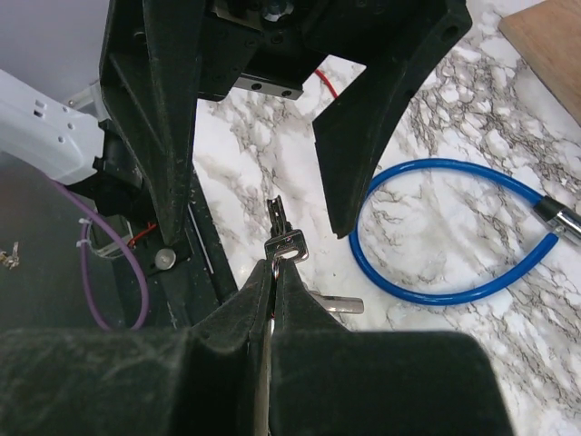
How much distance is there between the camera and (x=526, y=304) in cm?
37.1

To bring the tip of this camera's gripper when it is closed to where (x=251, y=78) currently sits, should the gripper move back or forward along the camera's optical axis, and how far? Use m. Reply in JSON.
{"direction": "forward", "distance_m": 0.039}

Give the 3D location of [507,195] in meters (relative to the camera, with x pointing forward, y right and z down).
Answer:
(0.413, 0.251, -0.028)

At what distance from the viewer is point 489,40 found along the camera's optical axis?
1.606ft

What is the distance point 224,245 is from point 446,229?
27.4 cm

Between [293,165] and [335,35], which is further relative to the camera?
[293,165]

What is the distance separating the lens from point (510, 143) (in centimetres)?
43.4

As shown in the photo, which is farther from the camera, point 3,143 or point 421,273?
point 421,273

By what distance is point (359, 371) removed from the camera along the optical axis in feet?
0.103

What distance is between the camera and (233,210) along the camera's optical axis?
48.2 centimetres

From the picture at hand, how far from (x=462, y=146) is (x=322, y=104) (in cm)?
19.6

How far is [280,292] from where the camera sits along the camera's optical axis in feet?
0.338

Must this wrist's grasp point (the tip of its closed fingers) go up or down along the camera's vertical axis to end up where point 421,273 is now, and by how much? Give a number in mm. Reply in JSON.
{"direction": "down", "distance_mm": 41}

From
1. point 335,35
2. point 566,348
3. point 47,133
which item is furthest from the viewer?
point 566,348

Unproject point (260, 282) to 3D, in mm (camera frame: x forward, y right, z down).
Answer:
(113, -10, 20)

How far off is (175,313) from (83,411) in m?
0.449

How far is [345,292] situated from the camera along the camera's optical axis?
41.4 centimetres

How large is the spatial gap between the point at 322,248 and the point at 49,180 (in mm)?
458

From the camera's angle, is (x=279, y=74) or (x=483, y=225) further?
(x=483, y=225)

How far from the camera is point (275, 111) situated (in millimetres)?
524

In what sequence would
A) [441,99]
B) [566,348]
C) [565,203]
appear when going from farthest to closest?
[441,99], [565,203], [566,348]

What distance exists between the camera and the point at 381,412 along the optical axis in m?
0.029

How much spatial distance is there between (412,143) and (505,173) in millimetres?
115

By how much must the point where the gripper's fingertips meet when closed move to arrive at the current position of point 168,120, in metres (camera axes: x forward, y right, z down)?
(-0.024, -0.038, -0.055)

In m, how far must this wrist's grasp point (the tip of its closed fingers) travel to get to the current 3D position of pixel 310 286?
0.284

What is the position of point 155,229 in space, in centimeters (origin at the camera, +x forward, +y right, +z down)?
(48.8, -18.8, 1.3)
